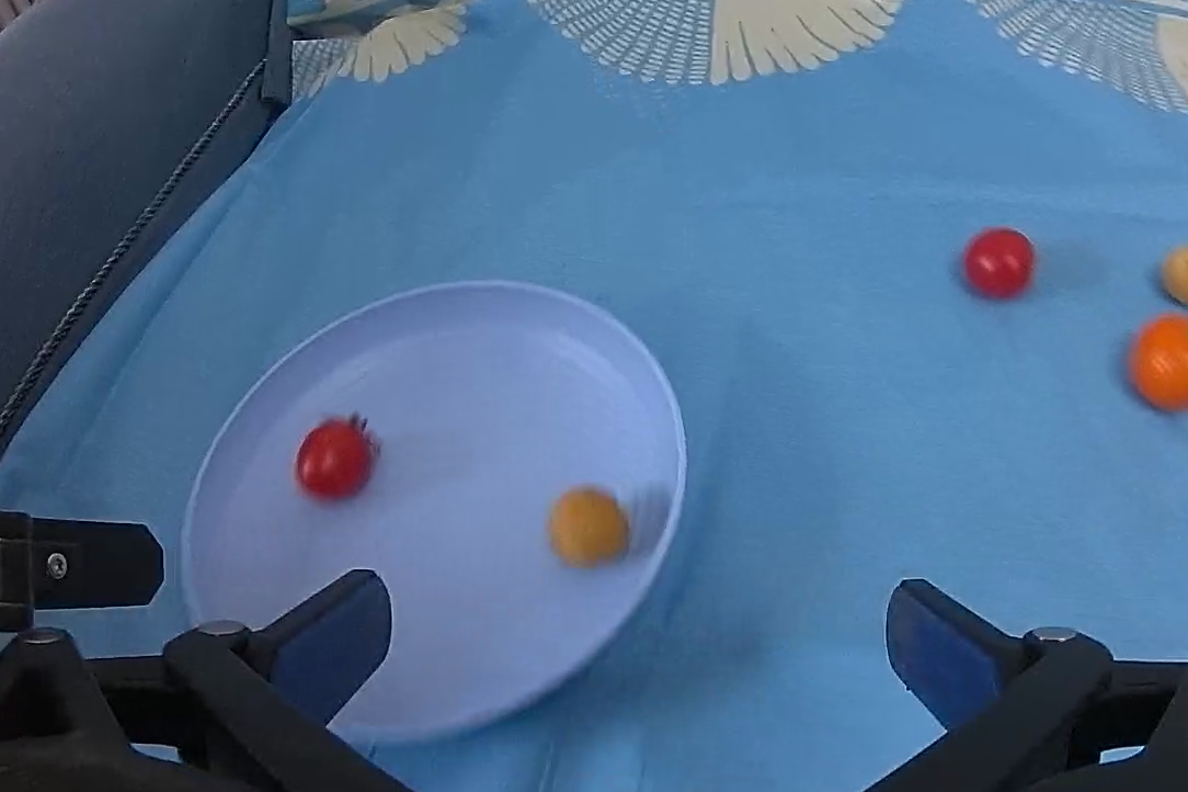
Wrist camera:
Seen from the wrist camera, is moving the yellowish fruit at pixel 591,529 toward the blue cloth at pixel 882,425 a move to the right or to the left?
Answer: Right.
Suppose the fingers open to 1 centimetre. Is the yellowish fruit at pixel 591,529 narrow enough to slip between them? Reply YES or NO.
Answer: NO.
